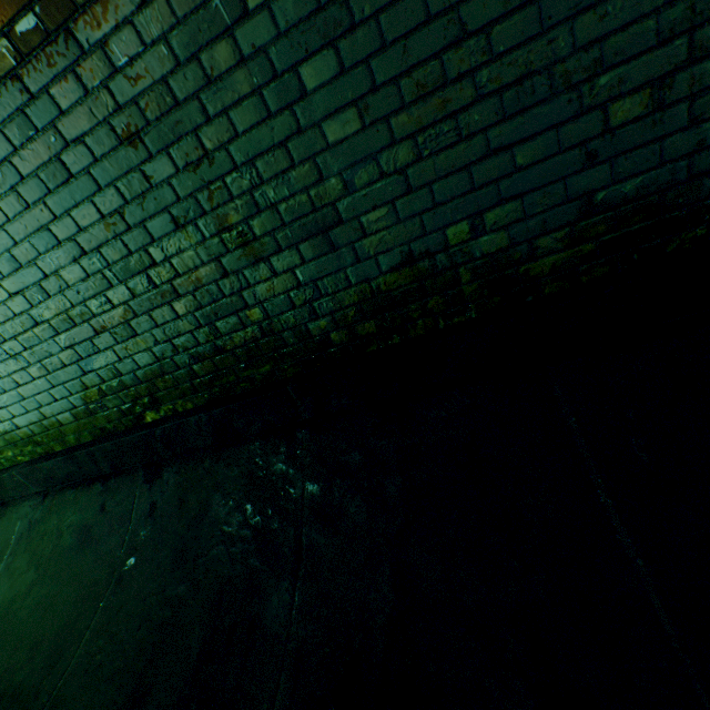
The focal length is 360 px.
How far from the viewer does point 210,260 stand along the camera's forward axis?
1.71m

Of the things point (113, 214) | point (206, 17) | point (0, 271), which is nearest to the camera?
point (206, 17)

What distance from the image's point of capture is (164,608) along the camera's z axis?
1742 millimetres

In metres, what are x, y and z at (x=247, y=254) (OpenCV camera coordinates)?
(-0.51, -0.47, 1.67)

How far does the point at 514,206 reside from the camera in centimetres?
143

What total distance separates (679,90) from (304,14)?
1.28 m

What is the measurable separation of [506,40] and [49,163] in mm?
1890

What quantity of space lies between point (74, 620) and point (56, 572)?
1.61 feet

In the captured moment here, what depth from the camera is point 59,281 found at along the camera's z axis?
6.17 ft

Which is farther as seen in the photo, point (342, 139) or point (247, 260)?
point (247, 260)

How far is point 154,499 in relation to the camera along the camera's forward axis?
7.22ft

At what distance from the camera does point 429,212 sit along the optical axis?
1.48 meters

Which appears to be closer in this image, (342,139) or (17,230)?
(342,139)

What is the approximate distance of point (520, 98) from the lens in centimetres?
124

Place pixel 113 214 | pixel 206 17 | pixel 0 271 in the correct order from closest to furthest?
pixel 206 17 → pixel 113 214 → pixel 0 271

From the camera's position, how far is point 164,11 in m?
1.23

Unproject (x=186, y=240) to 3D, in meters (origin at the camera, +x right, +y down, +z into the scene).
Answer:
(-0.79, -0.54, 1.67)

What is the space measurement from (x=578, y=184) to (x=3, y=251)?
2702 mm

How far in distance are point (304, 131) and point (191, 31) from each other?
0.49 metres

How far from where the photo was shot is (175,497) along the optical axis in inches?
84.2

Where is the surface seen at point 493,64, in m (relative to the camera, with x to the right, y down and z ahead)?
(0.47, -0.99, 1.21)

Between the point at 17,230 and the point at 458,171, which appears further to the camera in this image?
the point at 17,230

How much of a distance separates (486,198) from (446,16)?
59 cm
